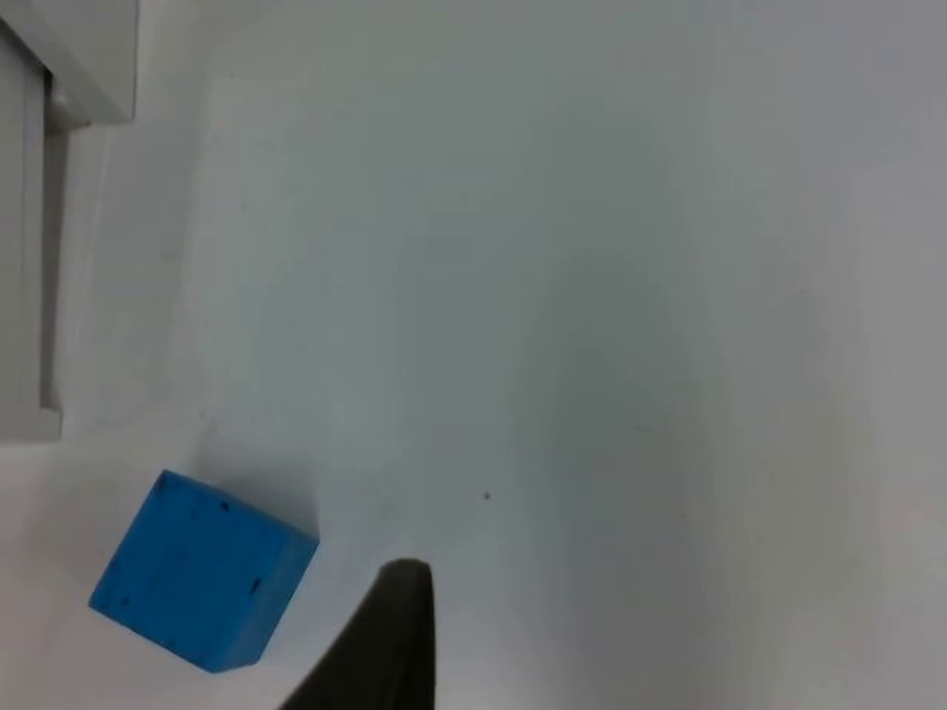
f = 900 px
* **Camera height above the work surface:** 34.4cm
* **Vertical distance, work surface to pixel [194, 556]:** 5.0cm
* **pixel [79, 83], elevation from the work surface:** 3.2cm
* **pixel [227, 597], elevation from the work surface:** 5.0cm
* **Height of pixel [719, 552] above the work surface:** 0.0cm
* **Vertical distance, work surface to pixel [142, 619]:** 5.0cm
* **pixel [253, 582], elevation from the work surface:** 4.9cm
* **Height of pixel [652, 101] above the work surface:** 0.0cm
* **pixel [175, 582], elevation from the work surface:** 5.0cm
